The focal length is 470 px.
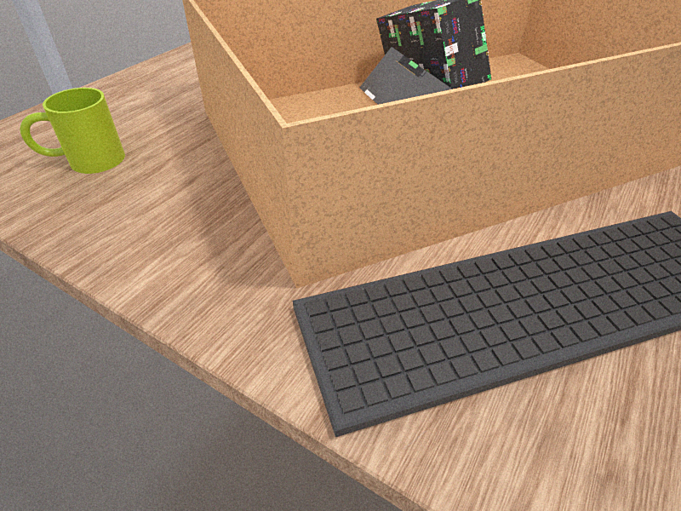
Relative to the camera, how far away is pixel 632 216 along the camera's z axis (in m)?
0.536

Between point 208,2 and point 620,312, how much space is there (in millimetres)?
607

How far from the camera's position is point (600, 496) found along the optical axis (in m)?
0.317

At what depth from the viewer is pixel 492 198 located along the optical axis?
0.492 meters

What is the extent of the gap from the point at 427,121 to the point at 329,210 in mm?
110

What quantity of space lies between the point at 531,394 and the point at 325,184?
23.6 centimetres

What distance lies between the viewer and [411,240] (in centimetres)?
48.0

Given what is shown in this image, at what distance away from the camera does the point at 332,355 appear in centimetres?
37.8

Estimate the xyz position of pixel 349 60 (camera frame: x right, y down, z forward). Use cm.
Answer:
(1.4, -31.4, 75.8)

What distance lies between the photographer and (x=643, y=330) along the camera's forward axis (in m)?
0.401

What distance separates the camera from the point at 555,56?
2.682ft

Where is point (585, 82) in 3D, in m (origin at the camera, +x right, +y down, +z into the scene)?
(0.228, -0.162, 0.438)

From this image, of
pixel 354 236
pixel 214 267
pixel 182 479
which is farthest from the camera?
pixel 182 479

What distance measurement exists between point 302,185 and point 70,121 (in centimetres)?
34.5

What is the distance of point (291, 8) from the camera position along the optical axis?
670 mm

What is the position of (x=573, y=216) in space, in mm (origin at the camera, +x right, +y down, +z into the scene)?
(266, -44, 536)

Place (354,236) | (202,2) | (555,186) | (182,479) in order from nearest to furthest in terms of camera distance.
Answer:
(354,236), (555,186), (202,2), (182,479)

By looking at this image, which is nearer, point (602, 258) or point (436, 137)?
point (436, 137)

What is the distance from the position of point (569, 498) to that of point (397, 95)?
1.454ft

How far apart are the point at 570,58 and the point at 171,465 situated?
1.059m

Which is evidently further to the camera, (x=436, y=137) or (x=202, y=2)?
(x=202, y=2)

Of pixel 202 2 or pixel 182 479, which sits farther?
pixel 182 479

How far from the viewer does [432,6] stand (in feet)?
1.890
